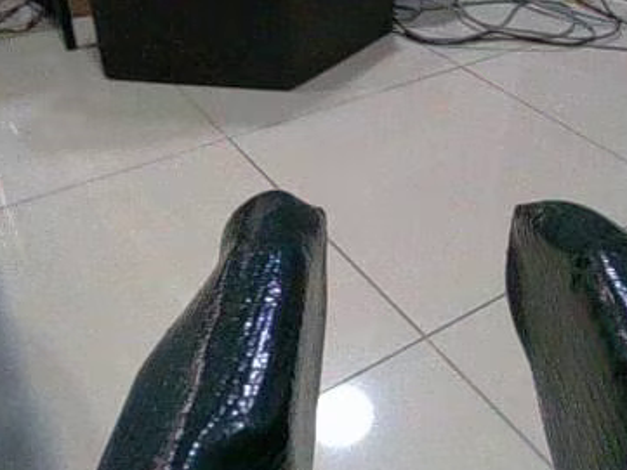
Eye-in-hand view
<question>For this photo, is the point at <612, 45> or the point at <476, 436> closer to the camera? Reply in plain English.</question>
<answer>The closer one is the point at <476, 436>.</answer>
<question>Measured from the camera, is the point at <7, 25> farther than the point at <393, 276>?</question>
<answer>Yes.</answer>
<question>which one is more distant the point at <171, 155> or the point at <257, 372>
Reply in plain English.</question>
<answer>The point at <171, 155> is the more distant one.</answer>
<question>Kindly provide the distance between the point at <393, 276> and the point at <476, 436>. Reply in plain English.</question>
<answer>It comes to 23.3 cm.</answer>
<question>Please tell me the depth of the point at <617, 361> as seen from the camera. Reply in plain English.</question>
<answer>I'd say 6.4 cm.</answer>
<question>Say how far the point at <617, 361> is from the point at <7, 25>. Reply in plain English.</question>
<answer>That's roughly 158.3 cm.</answer>
